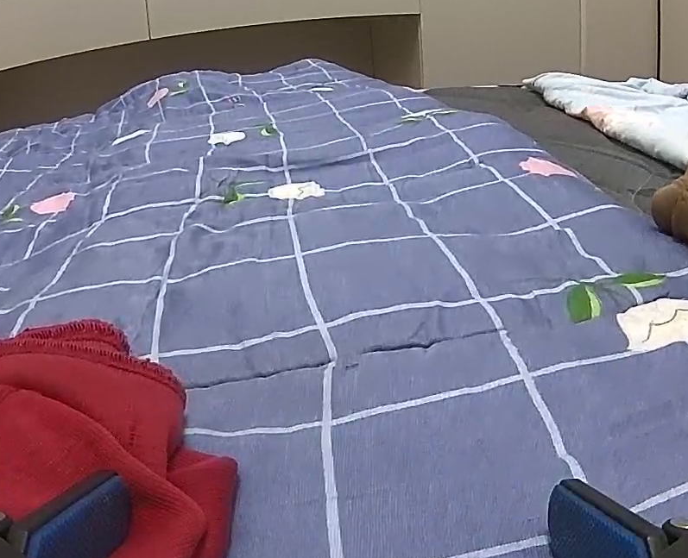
Prompt: Is the spot at (556, 545) less than 7 inches from the camera? (yes/no)
Response: yes

Prompt: Which is further off, the spot at (198, 518) or the spot at (47, 13)?
Response: the spot at (47, 13)

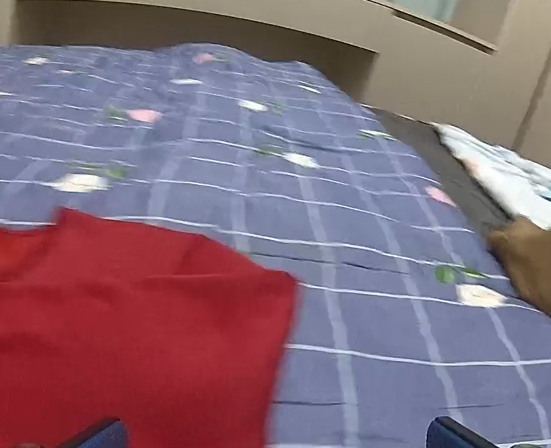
Prompt: Is the spot at (293, 6) less than 20 inches from the camera? (yes/no)
Response: no

Prompt: Which is further off, the spot at (80, 340) or the spot at (27, 7)?
Response: the spot at (27, 7)

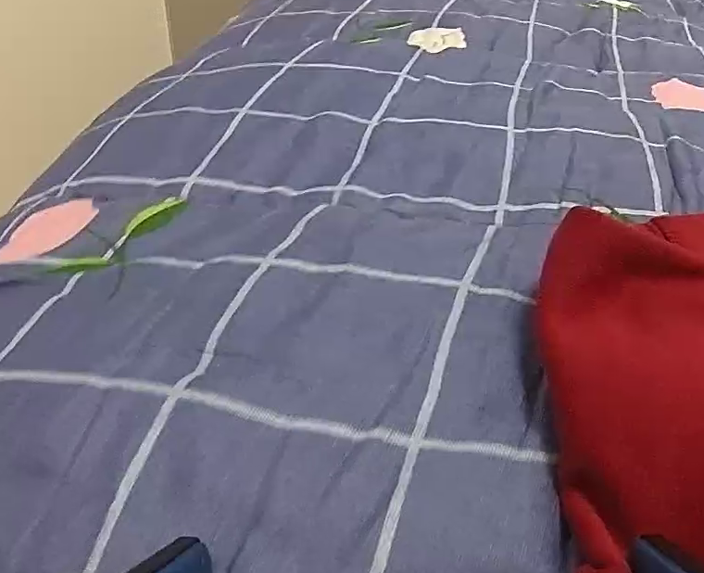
Prompt: Is the spot at (672, 317) less than 3.5 inches from the camera? (yes/no)
Response: no

Prompt: Which is further off, the spot at (68, 154) or the spot at (421, 225)?
Response: the spot at (68, 154)

